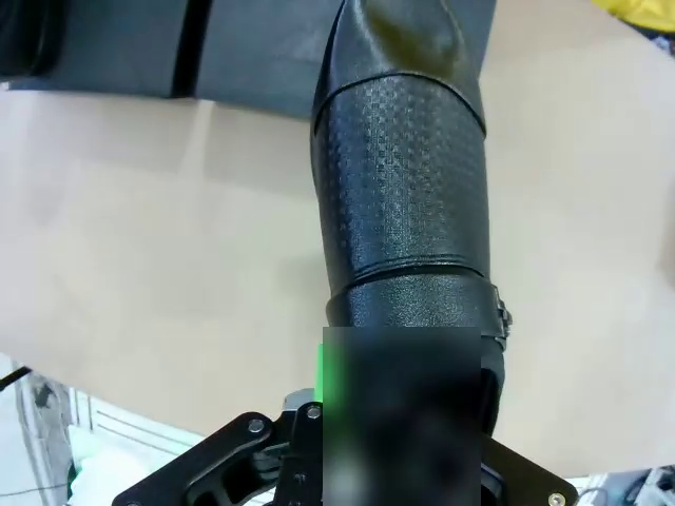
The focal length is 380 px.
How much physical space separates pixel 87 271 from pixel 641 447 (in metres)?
0.80

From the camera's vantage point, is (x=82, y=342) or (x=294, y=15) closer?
(x=294, y=15)

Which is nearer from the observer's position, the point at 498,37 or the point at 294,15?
the point at 294,15

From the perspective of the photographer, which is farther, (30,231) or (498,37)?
(30,231)

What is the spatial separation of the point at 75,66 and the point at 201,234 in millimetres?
206

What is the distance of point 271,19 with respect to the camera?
0.801 ft

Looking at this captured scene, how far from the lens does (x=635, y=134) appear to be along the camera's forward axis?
330 mm

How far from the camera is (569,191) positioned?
1.125 ft

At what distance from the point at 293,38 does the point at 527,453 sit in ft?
1.67

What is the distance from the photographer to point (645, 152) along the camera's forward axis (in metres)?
0.33

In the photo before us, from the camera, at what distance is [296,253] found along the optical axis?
1.159 feet

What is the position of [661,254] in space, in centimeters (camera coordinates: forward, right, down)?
(35.4, 40.6, -0.8)

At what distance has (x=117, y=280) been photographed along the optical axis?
1.171 ft

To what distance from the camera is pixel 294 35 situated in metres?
0.25

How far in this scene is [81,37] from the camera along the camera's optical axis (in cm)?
24.2

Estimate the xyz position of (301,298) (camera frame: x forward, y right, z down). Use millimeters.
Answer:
(360, -34, 36)

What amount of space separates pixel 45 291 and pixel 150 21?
1.062ft

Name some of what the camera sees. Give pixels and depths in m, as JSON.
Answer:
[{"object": "black stand", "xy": [244, 54], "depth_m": 0.255}]
